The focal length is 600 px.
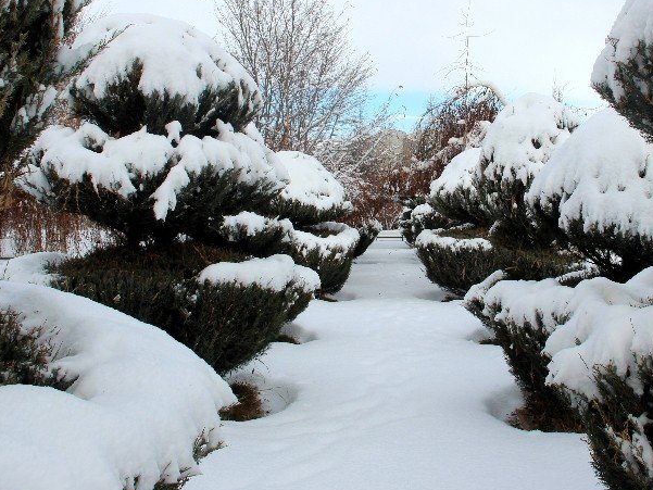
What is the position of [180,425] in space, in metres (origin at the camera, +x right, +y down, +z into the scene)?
(-0.49, 0.61, 2.16)

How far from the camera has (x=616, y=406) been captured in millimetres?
2252

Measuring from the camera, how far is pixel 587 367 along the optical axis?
7.93 ft

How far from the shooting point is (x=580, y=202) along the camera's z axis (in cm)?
502

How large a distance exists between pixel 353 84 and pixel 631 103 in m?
20.7

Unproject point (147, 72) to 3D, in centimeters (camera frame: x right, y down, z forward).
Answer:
(-175, -171, 598)

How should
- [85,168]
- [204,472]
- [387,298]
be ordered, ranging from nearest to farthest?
[204,472]
[85,168]
[387,298]

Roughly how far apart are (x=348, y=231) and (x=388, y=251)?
9502 millimetres

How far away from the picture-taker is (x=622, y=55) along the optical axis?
2.92 metres

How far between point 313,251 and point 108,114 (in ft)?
15.7

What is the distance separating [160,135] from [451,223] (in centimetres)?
1032

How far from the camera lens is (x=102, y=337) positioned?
8.39 ft

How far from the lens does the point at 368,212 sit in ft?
89.1

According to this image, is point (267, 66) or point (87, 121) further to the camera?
point (267, 66)

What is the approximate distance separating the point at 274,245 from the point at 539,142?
432 centimetres

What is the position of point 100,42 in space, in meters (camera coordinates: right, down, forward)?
(-0.90, -0.82, 2.46)

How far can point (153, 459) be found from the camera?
1976mm

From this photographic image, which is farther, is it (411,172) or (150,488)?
(411,172)

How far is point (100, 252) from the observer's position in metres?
6.28

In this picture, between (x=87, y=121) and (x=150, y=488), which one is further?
(x=87, y=121)

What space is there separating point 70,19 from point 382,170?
27400 mm

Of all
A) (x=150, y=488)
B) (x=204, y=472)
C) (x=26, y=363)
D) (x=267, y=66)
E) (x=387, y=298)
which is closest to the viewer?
(x=150, y=488)

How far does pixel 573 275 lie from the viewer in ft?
16.2
